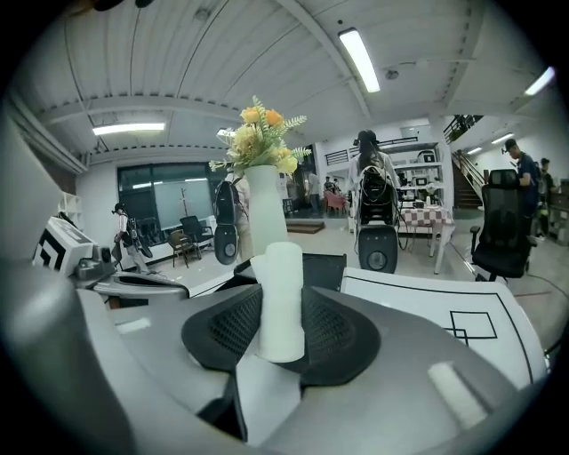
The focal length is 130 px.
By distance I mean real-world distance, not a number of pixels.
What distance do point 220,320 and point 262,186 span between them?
25.7 cm

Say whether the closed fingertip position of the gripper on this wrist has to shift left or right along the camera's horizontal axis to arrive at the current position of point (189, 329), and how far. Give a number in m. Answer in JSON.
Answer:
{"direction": "left", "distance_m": 0.042}

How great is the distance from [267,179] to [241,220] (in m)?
1.190

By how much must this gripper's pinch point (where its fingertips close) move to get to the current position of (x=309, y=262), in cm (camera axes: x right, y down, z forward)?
(6.8, 4.2, 20.6)

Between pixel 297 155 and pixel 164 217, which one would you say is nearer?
pixel 297 155

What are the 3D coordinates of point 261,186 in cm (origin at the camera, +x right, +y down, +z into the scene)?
(-4.9, -8.0, 28.1)

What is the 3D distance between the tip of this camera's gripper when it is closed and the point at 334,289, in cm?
14.7

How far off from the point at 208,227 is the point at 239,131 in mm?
3424

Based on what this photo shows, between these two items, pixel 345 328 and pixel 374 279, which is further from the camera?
pixel 374 279

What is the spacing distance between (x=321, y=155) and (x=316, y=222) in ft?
9.081

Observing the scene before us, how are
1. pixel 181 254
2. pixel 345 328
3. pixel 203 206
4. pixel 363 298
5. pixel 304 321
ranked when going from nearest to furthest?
pixel 345 328
pixel 304 321
pixel 363 298
pixel 181 254
pixel 203 206

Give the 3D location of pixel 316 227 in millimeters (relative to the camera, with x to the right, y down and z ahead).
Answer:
(850, 124, 3539)

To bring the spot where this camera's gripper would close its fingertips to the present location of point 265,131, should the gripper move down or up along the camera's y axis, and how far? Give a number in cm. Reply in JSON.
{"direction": "up", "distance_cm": 22.1}

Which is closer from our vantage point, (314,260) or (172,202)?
(314,260)

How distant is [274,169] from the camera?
283 mm

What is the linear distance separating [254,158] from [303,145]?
4.581 metres

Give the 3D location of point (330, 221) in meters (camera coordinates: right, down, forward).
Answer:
(1.468, -0.051, 4.157)

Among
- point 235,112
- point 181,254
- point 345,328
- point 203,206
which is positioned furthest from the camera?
point 203,206

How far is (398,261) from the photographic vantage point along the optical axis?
1584mm

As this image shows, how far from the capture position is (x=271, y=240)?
297mm

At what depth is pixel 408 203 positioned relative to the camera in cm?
128.0

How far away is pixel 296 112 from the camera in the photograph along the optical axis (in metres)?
2.436

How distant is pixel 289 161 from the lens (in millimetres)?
300

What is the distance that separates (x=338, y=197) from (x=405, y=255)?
10.031ft

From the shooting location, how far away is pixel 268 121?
0.667ft

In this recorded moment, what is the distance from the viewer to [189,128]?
7.221 feet

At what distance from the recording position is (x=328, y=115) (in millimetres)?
2583
